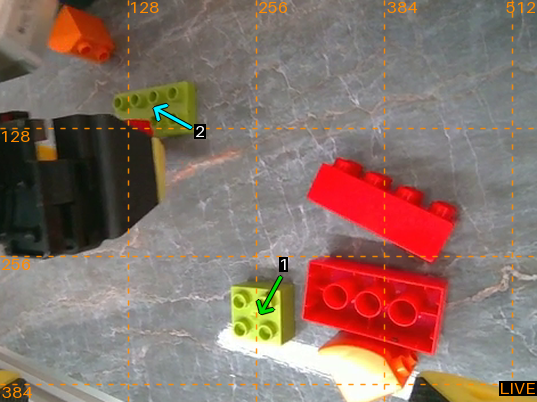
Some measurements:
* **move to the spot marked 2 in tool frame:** left 4.0 centimetres, up 1.3 centimetres, forward 22.7 centimetres
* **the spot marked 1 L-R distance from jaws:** right 2.5 centimetres
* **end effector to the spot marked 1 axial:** 13.2 centimetres
